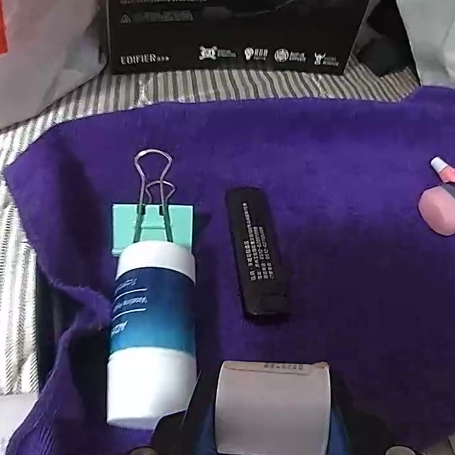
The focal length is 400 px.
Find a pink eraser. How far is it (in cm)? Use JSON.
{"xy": [441, 205], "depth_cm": 23.1}
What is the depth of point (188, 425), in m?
0.092
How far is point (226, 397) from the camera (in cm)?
10.1
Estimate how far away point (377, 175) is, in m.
0.257
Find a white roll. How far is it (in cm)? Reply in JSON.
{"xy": [270, 408], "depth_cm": 10.0}
